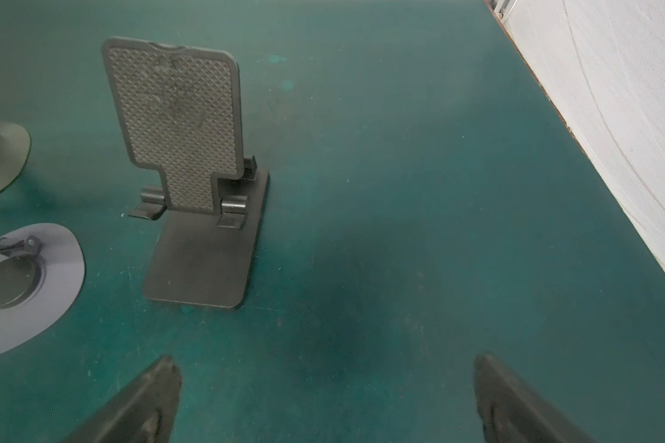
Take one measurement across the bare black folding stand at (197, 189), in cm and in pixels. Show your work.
Real size ≈ 15.3 cm
Edge pixels: (174, 46), (217, 306)
Size in the image = sqrt((217 - 174)^2 + (306 - 46)^2) = 264 px
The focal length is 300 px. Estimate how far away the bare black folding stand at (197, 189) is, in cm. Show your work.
Distance = focal length * real size / size in the image = 300 * 15.3 / 264 = 17.4 cm
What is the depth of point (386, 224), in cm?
25.6
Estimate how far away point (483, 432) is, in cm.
19.1
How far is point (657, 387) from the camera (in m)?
0.21
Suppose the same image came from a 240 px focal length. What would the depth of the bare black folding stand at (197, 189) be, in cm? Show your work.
Distance = focal length * real size / size in the image = 240 * 15.3 / 264 = 13.9 cm
